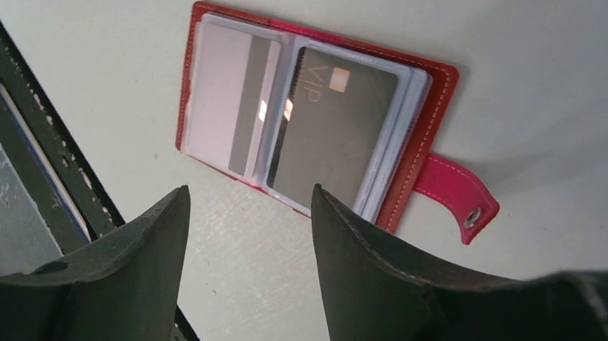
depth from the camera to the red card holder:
0.179 meters.
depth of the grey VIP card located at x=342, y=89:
0.183 meters.
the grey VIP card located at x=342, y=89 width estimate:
0.052 meters.
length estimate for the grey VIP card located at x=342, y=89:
0.083 meters.
